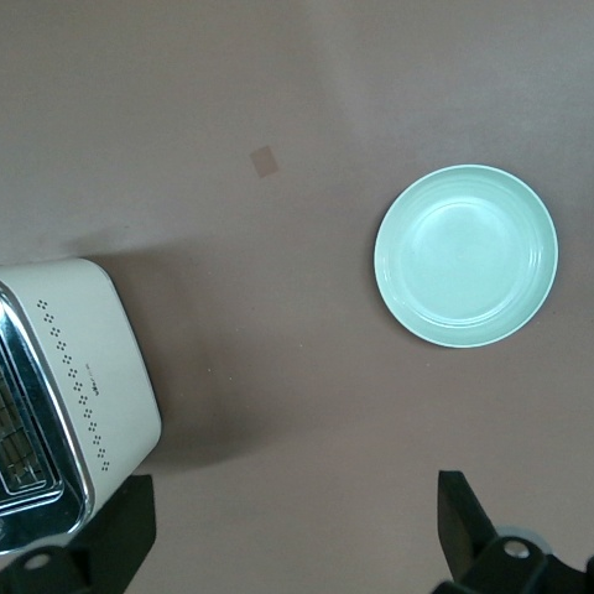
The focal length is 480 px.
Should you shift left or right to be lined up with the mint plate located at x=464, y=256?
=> Right
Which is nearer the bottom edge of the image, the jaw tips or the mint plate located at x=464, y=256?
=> The jaw tips
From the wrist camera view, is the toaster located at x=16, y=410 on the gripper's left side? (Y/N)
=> Y
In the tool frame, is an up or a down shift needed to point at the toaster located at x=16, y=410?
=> Down
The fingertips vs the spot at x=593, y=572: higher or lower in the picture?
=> Higher
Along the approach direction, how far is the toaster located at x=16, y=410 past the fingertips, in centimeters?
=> Approximately 23.4 cm
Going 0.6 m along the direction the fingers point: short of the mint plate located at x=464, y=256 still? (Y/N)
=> N
